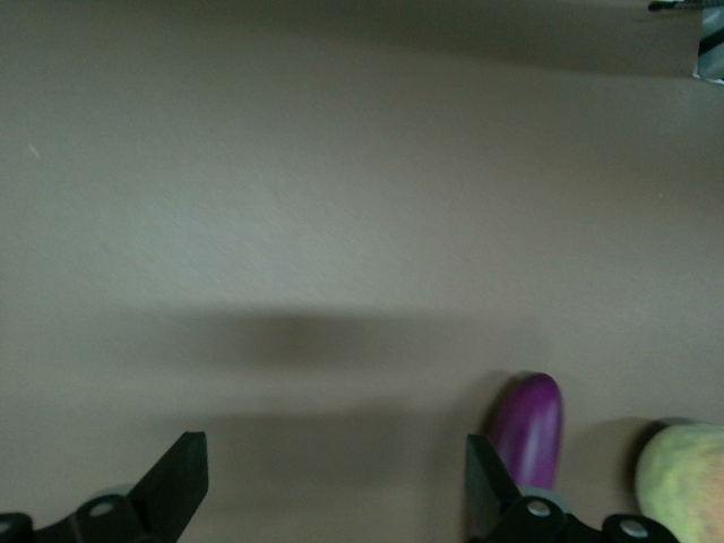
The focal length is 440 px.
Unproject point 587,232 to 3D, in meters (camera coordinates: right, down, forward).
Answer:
(0.143, -0.028, 0.281)

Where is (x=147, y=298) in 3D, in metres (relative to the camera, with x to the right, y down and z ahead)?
(-0.116, 0.012, 0.233)

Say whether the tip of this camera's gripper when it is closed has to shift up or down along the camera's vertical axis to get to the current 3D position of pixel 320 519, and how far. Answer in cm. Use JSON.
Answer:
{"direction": "down", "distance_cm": 7.5}

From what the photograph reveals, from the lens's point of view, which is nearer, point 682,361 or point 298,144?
point 298,144

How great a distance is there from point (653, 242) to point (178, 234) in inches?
11.73

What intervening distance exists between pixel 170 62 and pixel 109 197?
81 millimetres

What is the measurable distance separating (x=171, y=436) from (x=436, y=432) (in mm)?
148

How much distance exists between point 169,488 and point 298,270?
142mm

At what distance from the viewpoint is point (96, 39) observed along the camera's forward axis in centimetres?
23.4

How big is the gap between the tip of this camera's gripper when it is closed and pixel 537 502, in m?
0.079

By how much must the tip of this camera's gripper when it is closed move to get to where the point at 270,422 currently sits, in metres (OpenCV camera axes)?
(-0.042, 0.019, 0.078)

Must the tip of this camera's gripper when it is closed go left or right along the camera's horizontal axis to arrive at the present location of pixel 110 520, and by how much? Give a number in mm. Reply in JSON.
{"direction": "left", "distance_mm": 47}

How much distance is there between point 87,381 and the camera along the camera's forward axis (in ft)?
0.743

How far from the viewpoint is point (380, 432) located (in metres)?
0.253

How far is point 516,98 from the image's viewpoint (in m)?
0.275

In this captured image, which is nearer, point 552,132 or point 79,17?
point 79,17

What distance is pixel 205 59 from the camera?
24.3 cm

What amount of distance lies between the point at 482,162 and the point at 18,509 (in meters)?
0.313

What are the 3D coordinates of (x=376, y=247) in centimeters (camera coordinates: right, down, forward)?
(0.6, -1.7, 25.6)

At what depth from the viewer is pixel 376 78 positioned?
259 millimetres

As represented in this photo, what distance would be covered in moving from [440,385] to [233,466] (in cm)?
12.5

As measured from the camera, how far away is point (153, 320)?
0.765ft

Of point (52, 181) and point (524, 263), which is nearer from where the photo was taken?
point (52, 181)

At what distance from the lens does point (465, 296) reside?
265 mm

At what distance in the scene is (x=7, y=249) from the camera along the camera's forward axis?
222mm
